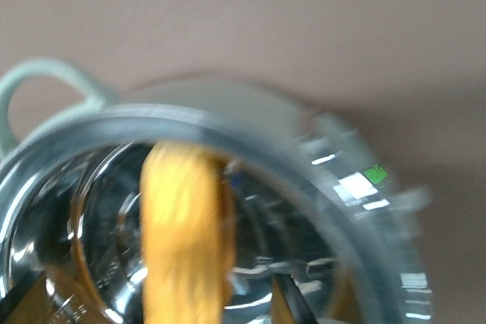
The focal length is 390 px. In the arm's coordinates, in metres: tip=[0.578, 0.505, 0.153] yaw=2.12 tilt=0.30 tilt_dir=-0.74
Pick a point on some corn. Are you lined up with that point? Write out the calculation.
Corn: pixel (187, 245)
Where the gripper would land: (189, 241)
Error right in the image ≈ -0.001 m
Error up in the image ≈ -0.003 m
Image right, in the arm's axes = (cos(yaw), sin(yaw)) = (cos(2.12), sin(2.12)) = (-0.522, 0.853)
Image up, in the arm's axes = (-sin(yaw), cos(yaw)) = (-0.853, -0.522)
Move = error right × image right + error up × image up = -0.001 × (-0.522, 0.853) + (-0.003) × (-0.853, -0.522) = (0.003, 0.001) m
New position = tip + move = (0.578, 0.505) + (0.003, 0.001) = (0.581, 0.506) m
Length of the move = √(0.003² + 0.001²) = 0.003 m
Lined up (within 0.02 m)? 0.003 < 0.02, so yes
